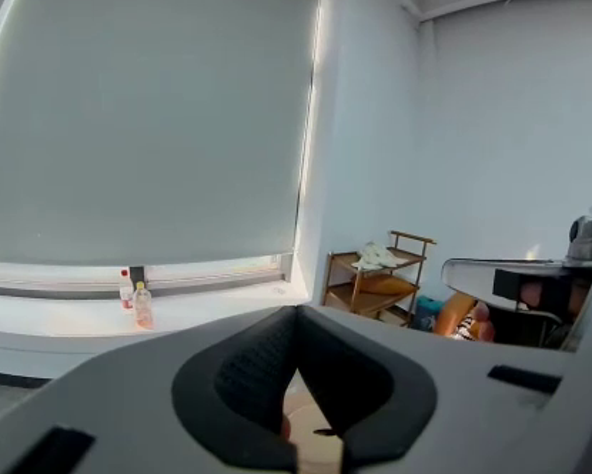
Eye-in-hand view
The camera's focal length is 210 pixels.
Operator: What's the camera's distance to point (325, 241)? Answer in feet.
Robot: 4.8 feet
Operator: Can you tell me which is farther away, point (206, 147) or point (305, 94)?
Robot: point (305, 94)
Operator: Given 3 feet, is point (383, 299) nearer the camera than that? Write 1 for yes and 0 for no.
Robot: 0
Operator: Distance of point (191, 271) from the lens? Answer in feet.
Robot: 4.7 feet
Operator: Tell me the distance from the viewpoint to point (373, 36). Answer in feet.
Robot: 4.0 feet
